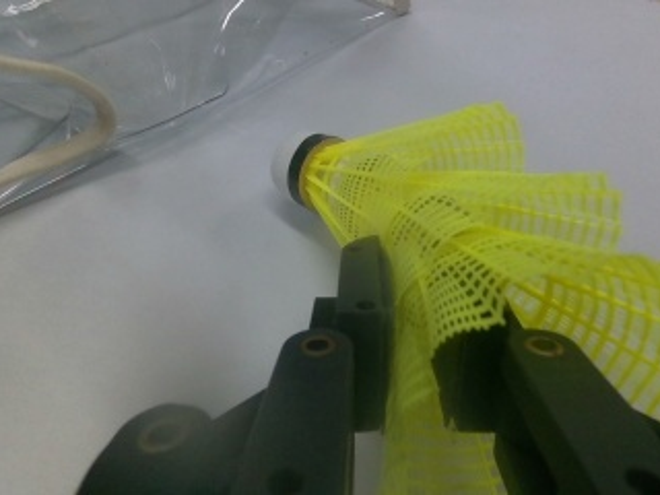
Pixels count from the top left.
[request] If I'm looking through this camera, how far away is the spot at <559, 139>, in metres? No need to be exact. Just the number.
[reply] 0.18
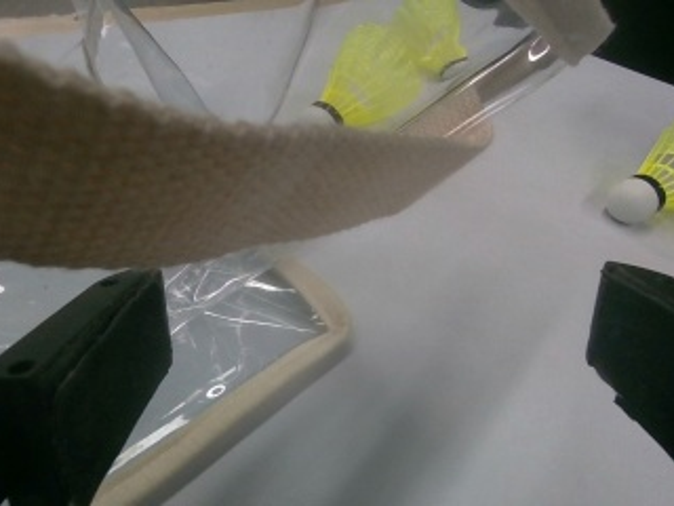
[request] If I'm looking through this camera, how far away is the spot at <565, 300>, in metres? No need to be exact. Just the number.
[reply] 0.22
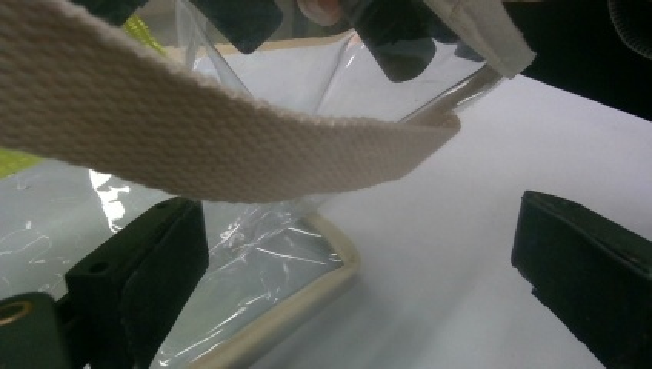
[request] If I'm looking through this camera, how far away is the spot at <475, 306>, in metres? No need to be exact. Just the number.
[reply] 0.19
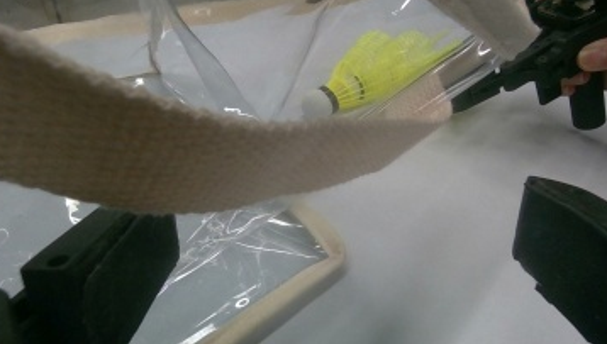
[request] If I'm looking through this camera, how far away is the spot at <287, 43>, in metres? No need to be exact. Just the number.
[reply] 0.41
